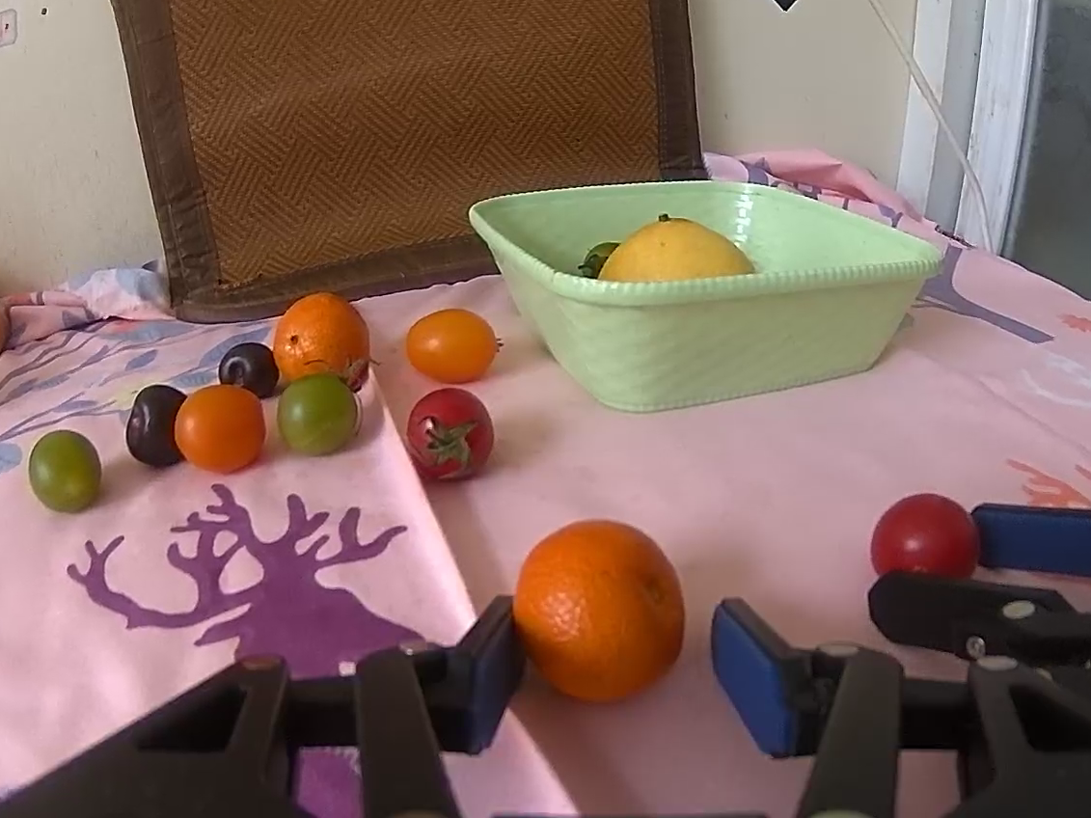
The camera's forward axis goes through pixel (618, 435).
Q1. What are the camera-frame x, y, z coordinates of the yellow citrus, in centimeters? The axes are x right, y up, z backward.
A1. (1.6, 6.8, -24.4)

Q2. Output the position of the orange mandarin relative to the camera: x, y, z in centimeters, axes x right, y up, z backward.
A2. (-0.5, -3.0, -13.1)

